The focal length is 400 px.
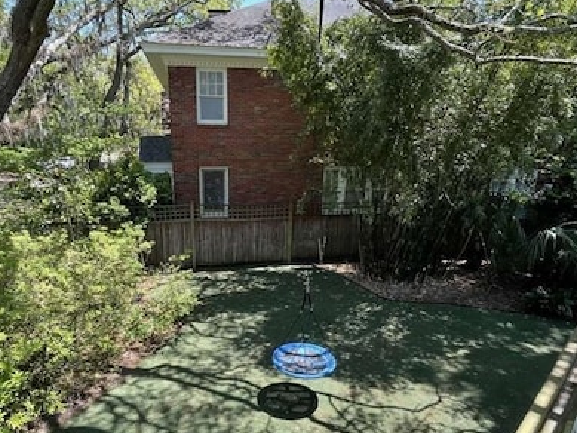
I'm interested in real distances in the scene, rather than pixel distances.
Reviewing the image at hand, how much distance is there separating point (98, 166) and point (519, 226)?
8.37 m

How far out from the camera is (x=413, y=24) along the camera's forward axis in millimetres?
6594

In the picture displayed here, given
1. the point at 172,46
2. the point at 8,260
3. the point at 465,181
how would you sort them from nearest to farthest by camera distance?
the point at 8,260 → the point at 465,181 → the point at 172,46

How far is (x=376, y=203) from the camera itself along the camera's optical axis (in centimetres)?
824

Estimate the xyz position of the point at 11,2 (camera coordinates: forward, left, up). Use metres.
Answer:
(11.99, 8.34, 6.36)

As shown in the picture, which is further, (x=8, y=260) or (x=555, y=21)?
(x=555, y=21)

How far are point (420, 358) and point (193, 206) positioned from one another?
5.72 metres

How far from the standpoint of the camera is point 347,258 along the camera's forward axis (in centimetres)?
993

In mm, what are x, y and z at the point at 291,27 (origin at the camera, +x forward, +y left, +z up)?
(7380, -3, 3243)

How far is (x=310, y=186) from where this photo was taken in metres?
10.5

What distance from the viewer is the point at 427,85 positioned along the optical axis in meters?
6.66

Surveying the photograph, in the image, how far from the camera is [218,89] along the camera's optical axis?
10.1 metres

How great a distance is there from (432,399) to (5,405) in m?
4.20

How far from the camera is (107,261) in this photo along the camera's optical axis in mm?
4679

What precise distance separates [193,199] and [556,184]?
7670 millimetres

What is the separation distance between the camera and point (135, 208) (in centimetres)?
805

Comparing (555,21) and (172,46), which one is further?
(172,46)

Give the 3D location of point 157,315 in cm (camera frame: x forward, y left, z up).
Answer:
(542, 185, -140)

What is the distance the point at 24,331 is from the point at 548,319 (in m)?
7.39

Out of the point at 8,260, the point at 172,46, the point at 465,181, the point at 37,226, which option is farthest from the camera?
the point at 172,46

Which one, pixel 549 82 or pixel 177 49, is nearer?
pixel 549 82

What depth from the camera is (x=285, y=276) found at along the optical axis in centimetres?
839

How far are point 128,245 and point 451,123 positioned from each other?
553 centimetres
